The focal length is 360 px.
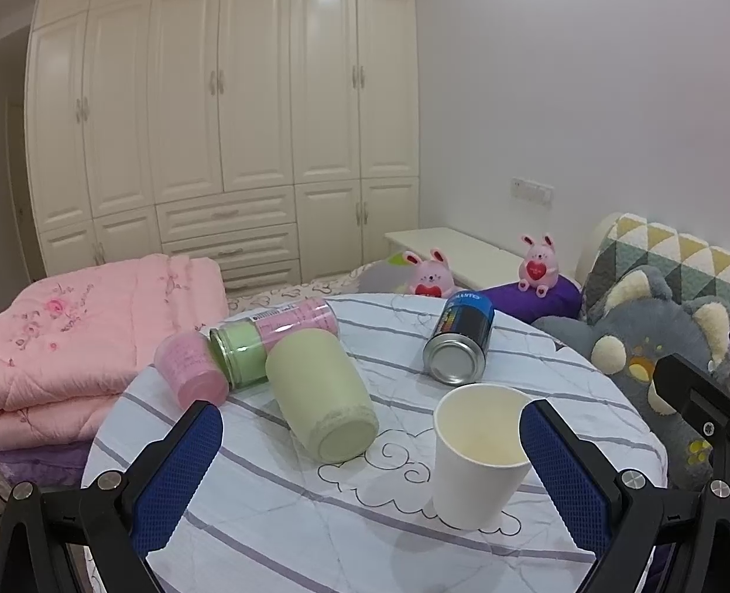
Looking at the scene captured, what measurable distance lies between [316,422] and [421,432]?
0.328 feet

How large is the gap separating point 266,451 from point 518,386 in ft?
0.841

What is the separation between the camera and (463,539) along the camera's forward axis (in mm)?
196

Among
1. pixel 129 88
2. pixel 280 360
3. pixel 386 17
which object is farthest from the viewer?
pixel 386 17

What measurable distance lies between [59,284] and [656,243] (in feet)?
6.613

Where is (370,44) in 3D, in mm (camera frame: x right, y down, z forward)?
(27, -1466, 1729)

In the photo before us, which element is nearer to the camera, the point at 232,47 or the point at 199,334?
the point at 199,334

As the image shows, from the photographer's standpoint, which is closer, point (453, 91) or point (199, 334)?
point (199, 334)

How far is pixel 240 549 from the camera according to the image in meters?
0.188

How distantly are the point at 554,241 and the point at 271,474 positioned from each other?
1366mm

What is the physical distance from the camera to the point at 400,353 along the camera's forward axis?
16.22 inches

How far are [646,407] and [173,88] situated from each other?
224.0cm

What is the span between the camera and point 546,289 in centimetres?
87.6

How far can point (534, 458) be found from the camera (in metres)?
0.094

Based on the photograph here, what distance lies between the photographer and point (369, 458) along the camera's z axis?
272 mm

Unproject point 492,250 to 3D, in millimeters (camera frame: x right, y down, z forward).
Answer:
(593, -217, 1610)

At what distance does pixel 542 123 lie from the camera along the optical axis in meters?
1.195

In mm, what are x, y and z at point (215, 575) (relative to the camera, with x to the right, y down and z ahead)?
(-96, 178, 165)

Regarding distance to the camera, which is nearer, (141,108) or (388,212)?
(141,108)

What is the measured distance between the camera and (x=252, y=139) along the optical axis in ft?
5.672

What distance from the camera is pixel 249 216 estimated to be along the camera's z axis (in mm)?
1880

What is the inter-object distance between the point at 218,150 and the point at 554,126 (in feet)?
5.238

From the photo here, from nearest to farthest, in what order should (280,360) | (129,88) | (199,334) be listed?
(280,360) < (199,334) < (129,88)
